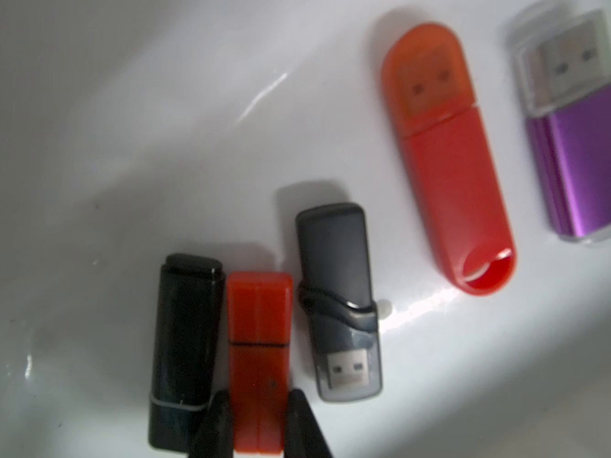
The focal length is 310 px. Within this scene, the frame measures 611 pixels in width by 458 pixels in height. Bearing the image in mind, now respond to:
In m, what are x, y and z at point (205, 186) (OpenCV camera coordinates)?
(-0.027, -0.011, 0.081)

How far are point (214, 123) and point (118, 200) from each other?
0.034m

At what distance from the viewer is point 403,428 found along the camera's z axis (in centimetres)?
10.7

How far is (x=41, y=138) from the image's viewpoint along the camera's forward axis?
0.074 m

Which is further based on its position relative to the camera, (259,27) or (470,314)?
(470,314)

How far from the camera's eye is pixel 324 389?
89mm

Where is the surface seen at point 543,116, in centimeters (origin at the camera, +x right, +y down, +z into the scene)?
(5.6, -2.5, 8.1)

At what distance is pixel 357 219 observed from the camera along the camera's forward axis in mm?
80

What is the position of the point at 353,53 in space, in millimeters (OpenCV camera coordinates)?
(11, -40, 77)

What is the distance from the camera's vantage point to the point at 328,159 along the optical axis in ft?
0.270

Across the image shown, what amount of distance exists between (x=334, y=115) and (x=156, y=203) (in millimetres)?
53

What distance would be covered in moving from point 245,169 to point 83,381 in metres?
0.084

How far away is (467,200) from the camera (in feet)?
0.268

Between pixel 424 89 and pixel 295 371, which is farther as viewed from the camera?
pixel 295 371

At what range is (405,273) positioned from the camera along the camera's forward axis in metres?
0.093

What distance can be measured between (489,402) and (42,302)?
5.70 inches

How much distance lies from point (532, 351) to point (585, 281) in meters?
0.024

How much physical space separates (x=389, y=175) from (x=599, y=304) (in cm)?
7.5

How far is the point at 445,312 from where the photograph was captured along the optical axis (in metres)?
0.097

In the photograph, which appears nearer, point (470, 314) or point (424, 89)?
point (424, 89)

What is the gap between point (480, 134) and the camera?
0.079 m
